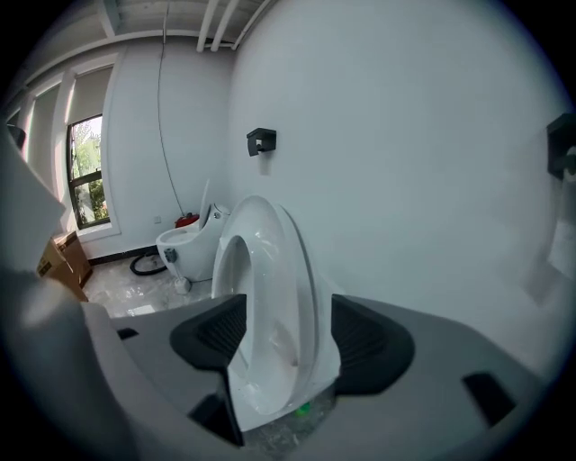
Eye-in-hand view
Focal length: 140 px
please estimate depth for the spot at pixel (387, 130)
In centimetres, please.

In this image, the depth of the spot at pixel (387, 130) is roughly 25 cm.

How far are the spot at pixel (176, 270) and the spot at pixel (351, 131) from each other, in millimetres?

The spot at pixel (351, 131) lies at a distance from the spot at pixel (176, 270) of about 1315 mm.

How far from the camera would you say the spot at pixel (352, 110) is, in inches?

The spot at pixel (352, 110) sits 12 in from the camera.

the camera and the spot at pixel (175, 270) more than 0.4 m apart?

yep

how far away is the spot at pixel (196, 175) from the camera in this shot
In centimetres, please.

The range from the camera to the spot at pixel (196, 175) is 136 cm.

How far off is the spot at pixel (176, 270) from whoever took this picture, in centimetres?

In this image, the depth of the spot at pixel (176, 270) is roughly 85 cm.

